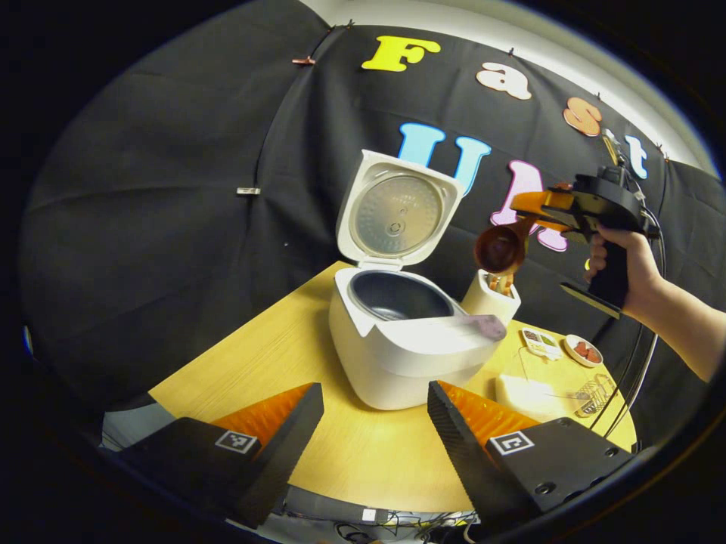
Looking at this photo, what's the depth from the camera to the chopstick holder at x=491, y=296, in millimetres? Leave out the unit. 542
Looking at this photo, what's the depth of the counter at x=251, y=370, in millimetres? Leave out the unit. 349
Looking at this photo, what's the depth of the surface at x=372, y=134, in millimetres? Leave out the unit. 755
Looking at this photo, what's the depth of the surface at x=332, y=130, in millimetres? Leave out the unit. 738
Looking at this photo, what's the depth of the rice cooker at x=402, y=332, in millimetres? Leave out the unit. 269
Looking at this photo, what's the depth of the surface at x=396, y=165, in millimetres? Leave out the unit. 392
